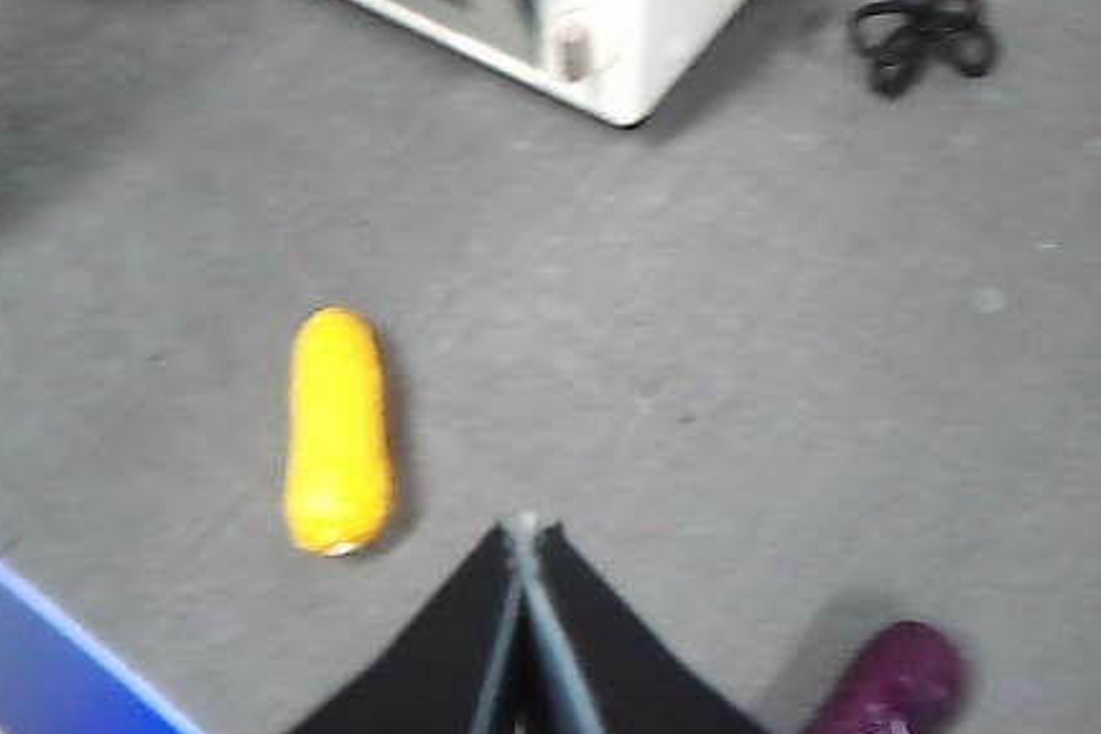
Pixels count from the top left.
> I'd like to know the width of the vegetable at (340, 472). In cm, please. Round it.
Approximately 4 cm
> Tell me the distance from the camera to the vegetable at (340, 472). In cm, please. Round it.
Approximately 52 cm
